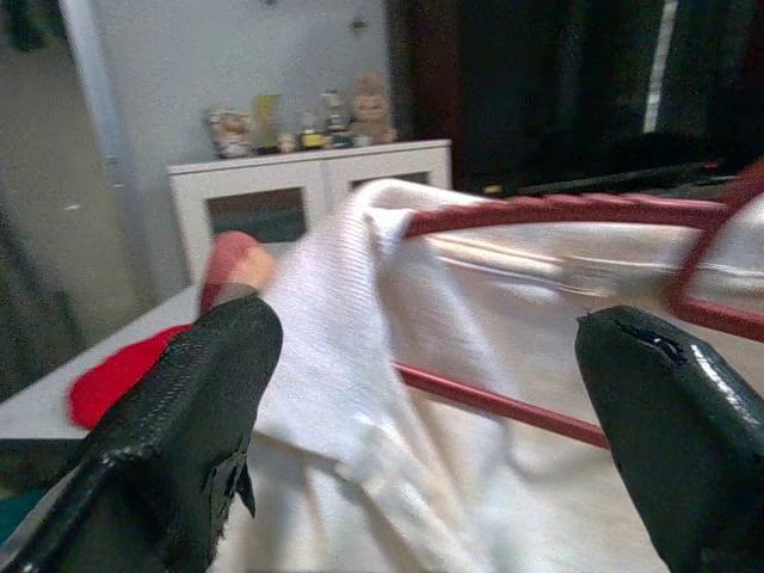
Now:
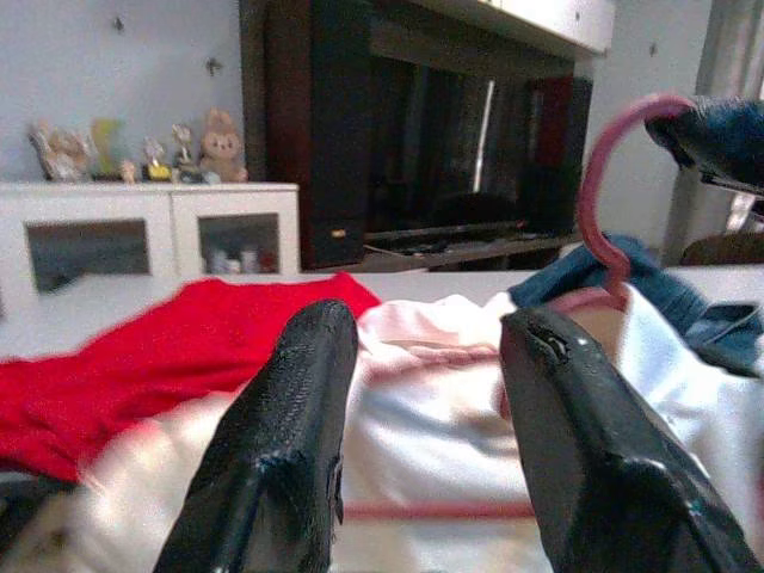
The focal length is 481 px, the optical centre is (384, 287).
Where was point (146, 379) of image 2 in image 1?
hidden
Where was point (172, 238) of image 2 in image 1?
[327, 204]
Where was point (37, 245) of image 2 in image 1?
[216, 219]
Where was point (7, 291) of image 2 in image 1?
[193, 260]
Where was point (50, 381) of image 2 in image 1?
hidden
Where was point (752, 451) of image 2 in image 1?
out of view
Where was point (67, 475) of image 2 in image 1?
hidden
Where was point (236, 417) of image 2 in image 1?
on the gripper
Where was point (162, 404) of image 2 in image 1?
hidden
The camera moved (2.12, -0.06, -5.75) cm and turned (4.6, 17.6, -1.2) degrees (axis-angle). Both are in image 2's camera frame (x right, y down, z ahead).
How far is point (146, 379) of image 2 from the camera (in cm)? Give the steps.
Same point in image 1: hidden, so can't triangulate
Depth by eye ≈ 50.0 cm
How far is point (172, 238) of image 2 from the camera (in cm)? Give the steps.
Same point in image 1: (327, 204)
Lens distortion: small
Without the rotation = (327, 204) rotated by (-4.6, -17.6, 1.2) degrees = (169, 235)
Disparity in x = 169 − 172 = -3 px, too small to triangulate
Depth by eye ≈ 118.5 cm
